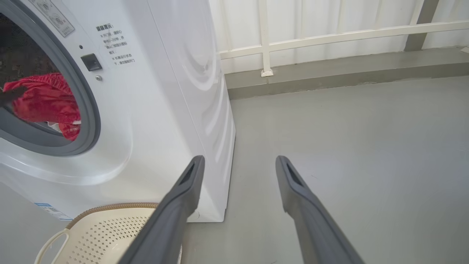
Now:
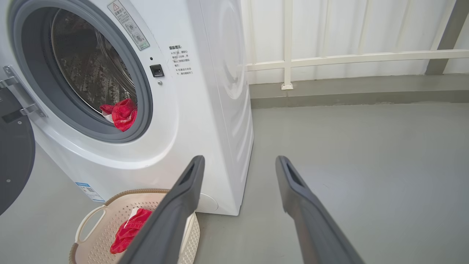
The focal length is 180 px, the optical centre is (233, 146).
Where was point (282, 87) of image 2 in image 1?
[262, 74]
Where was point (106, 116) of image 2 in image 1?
[52, 126]
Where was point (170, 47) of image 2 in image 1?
[97, 28]
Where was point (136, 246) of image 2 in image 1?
on the gripper
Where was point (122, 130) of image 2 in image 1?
[72, 140]
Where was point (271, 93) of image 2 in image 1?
[250, 81]
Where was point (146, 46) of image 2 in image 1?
[70, 30]
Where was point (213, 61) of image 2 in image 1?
[165, 45]
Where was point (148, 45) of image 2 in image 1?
[72, 29]
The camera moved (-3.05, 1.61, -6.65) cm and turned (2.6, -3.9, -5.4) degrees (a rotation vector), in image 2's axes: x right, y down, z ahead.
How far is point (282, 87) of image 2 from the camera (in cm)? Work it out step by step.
Match in image 1: (262, 74)
Lens distortion: small
Corrected for the turn = (262, 74) rotated by (-2.6, 3.9, 5.4) degrees = (280, 86)
Parallax in x = 280 - 282 = -2 px, too small to triangulate
Depth: about 120.7 cm
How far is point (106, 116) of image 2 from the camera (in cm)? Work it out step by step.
Match in image 1: (52, 126)
Lens distortion: too large to triangulate
Depth: about 52.1 cm
